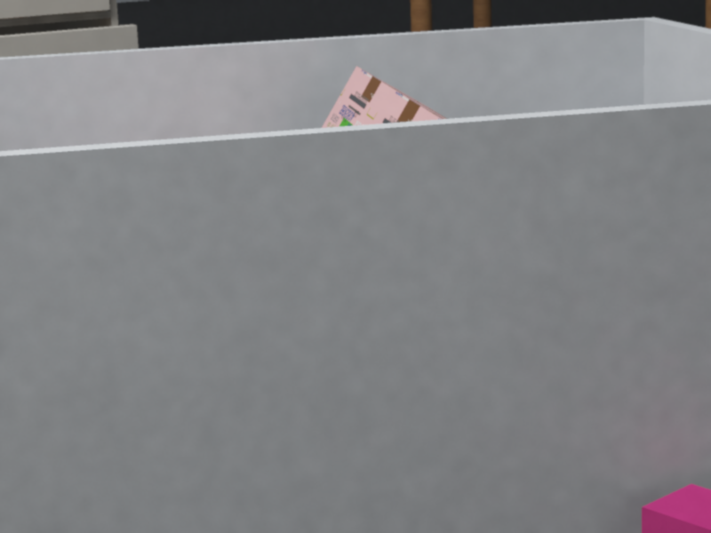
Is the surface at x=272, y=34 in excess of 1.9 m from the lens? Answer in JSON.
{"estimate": true}
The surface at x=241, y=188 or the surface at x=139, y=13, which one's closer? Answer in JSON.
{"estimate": "surface at x=241, y=188"}
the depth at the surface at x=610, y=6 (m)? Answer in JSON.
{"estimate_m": 3.661}
